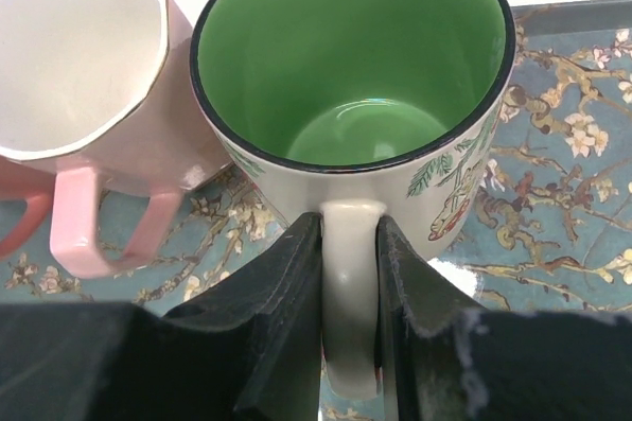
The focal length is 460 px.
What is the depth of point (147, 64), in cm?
20.6
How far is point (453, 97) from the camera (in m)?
0.19
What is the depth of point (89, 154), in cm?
14.9
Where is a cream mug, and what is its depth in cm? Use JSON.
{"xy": [65, 92], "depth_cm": 19.4}
